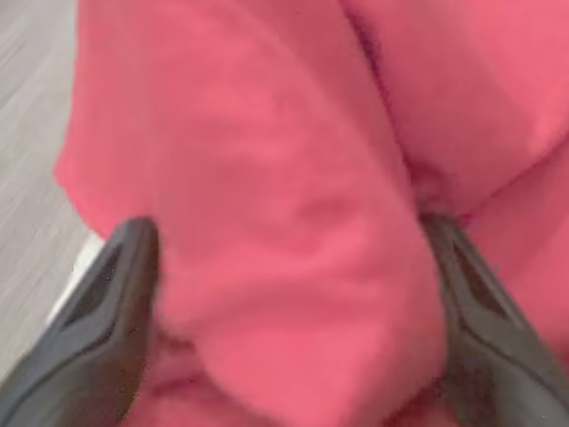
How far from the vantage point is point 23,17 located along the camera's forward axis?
1312 mm

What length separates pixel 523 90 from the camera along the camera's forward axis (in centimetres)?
10.9

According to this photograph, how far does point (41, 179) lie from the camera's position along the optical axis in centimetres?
94.8

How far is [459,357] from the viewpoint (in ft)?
0.274

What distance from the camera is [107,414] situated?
0.081m

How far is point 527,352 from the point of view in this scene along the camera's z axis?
0.079 m

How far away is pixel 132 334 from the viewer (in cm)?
8.5

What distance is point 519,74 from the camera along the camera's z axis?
11.1 centimetres
